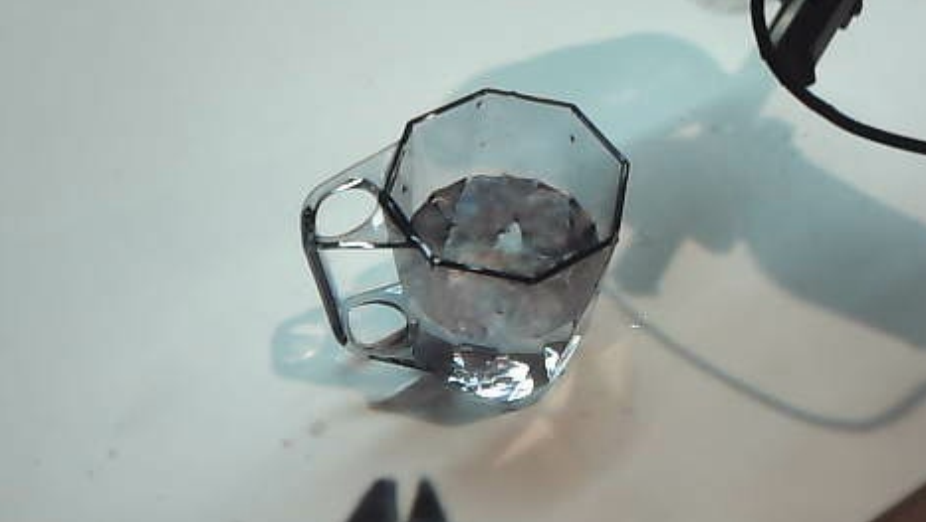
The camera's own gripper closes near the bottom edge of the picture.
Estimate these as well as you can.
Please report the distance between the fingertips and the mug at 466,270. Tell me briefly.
I'd put it at 18.2 cm.

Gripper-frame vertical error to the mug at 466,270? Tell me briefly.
Go 8.6 cm down.

